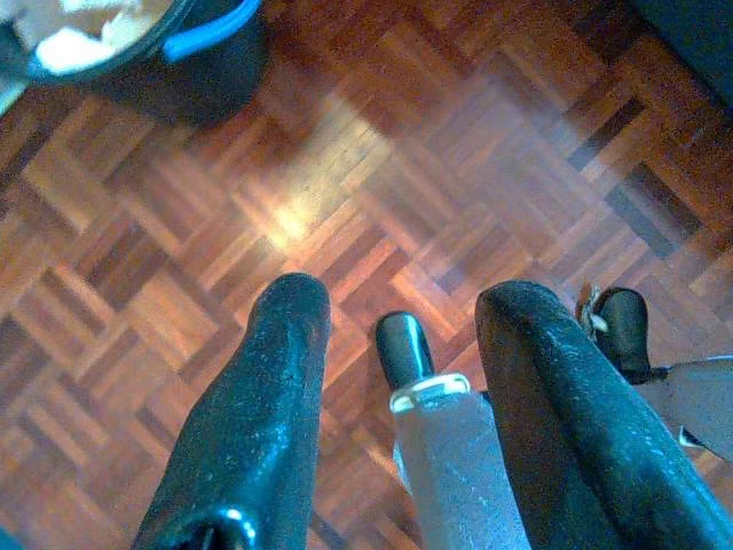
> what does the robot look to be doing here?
Probably picking up something from the floor
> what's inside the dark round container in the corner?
Some pale, whitish pieces are in the container.
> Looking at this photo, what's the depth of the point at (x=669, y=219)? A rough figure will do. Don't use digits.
six hundred forty-six millimetres
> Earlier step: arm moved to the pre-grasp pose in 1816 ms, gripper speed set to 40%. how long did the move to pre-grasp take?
1816 ms
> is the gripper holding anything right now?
It doesn't look like it; the fingers are open, with a grey object with a rounded black end between them.
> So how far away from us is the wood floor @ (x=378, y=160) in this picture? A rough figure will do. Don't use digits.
six hundred fifty-seven millimetres
